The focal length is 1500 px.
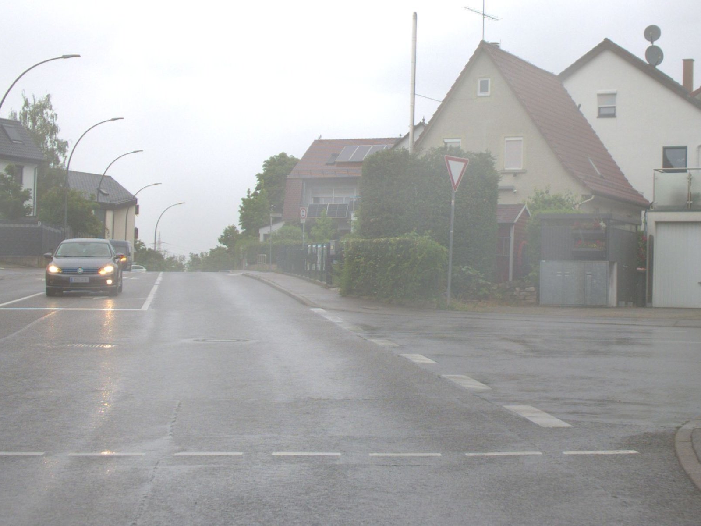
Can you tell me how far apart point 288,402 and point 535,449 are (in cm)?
357

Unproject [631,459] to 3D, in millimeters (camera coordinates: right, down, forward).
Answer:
(1980, 1372, 10557)

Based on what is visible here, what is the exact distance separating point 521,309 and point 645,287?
715 cm

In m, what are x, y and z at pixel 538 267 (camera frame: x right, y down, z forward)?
(5.09, 0.12, 40.66)

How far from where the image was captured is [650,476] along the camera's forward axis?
9748mm

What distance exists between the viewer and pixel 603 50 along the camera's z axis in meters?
72.1

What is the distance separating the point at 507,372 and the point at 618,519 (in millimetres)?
8946

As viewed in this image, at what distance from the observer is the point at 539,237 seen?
136ft

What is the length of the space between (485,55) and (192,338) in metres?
41.3

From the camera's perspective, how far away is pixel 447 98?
207 feet

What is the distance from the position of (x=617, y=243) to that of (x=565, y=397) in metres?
22.4

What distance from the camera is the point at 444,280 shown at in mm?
31909

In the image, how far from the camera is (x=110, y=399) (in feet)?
46.6

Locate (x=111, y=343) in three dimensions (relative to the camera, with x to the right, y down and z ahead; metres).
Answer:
(-3.33, 1.12, 21.06)

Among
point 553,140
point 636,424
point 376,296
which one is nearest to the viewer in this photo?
point 636,424

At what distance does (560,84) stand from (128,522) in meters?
60.5

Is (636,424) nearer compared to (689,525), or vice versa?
(689,525)

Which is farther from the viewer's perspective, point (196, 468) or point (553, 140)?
point (553, 140)

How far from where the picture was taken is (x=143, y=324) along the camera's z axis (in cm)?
2524

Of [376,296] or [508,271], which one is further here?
[508,271]

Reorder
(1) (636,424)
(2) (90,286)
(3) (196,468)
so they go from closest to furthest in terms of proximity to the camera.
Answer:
(3) (196,468) < (1) (636,424) < (2) (90,286)

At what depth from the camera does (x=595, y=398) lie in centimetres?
1476

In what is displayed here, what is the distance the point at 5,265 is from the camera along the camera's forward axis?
7361 centimetres
